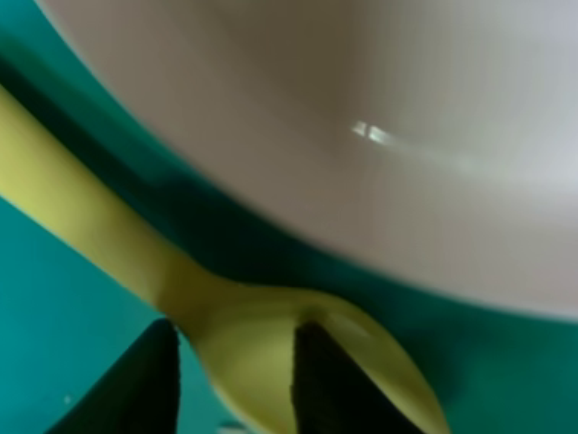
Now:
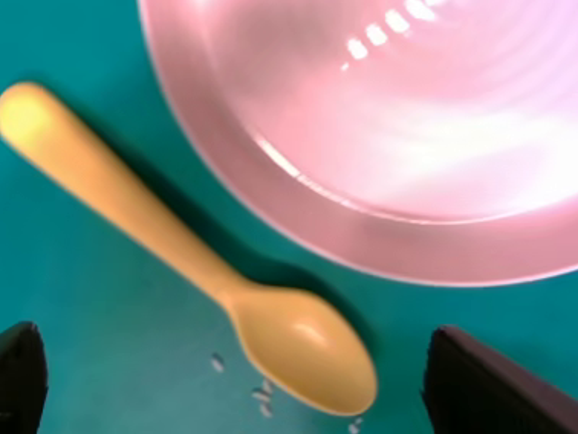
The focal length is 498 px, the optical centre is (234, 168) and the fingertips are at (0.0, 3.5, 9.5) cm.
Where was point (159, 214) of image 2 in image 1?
[41, 153]
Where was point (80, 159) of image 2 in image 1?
out of view
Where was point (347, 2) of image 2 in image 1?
out of view
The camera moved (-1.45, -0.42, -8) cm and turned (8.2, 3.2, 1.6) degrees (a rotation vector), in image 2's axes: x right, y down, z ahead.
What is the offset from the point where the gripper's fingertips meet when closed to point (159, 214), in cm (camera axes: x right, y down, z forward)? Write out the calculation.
Match in image 1: (41, 153)
Lens distortion: small
Without the rotation = (41, 153) rotated by (-8.2, -3.2, -1.6) degrees = (7, 231)
Shift in x = 7 - 159 = -152 px
Pixels from centre = 7 - 234 = -227 px
Depth = (focal length · move right - pixels from centre · move ahead) / shift = (498 · (-1.45) - (-227) · (-8)) / (-152) = (-722.1 - 1816) / (-152) = -2538.1 / (-152) = 16.7 cm
Right of the camera = (x - centre x) · depth / focal length = (159 - 234) · 16.7 / 498 = -2.5 cm
Down from the camera = (y - centre y) · depth / focal length = (214 - 168) · 16.7 / 498 = 1.5 cm
From the fingertips = (right, down, depth) - fingertips = (-2.5, 1.5, 16.7) - (0.0, 3.5, 9.5) = (-2.5, -2.0, 7.2) cm
Between the fingers? no
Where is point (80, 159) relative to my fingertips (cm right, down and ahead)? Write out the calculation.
Match in image 1: out of view, so can't triangulate
Depth by eye ≈ 16.5 cm
Right of the camera = (x - centre x) · depth / focal length = (80 - 234) · 16.5 / 498 = -5.1 cm
Down from the camera = (y - centre y) · depth / focal length = (159 - 168) · 16.5 / 498 = -0.3 cm
From the fingertips = (right, down, depth) - fingertips = (-5.1, -0.3, 16.5) - (0.0, 3.5, 9.5) = (-5.1, -3.8, 7.0) cm
Between the fingers? no
